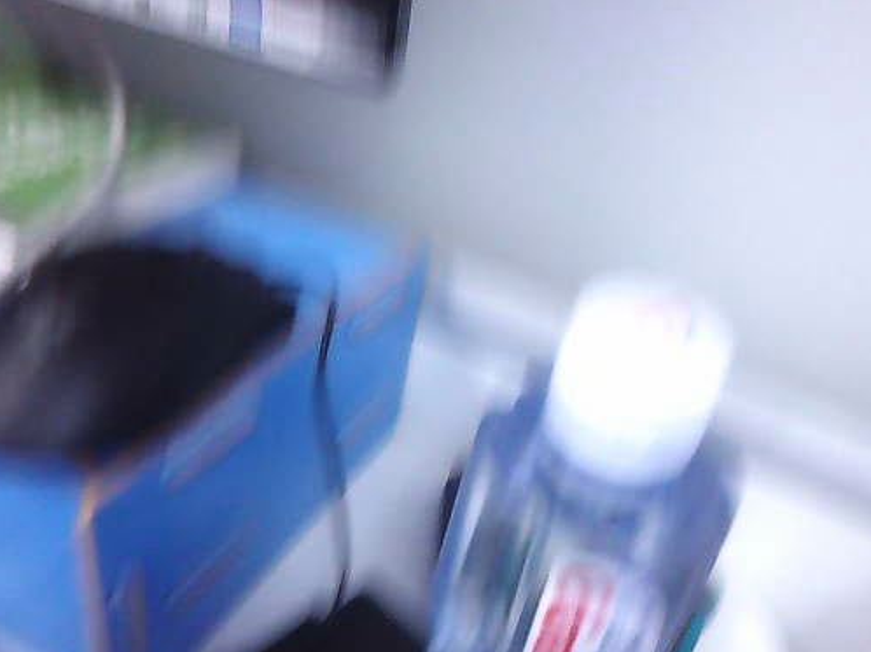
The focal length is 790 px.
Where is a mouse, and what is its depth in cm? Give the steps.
Location: (102, 343)
Edge pixels: (36, 263), (173, 431)
Size in the image = sqrt((173 - 36)**2 + (431 - 263)**2) = 217 px
Physical size ~ 7.1 cm
Distance = focal length * physical size / size in the image = 790 * 7.1 / 217 = 25.8 cm
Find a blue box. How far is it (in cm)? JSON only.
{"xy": [224, 500], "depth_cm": 28.9}
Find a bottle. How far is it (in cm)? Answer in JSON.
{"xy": [581, 553], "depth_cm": 15.6}
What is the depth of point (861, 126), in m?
0.306
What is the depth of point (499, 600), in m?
0.172
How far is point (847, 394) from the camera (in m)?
0.358
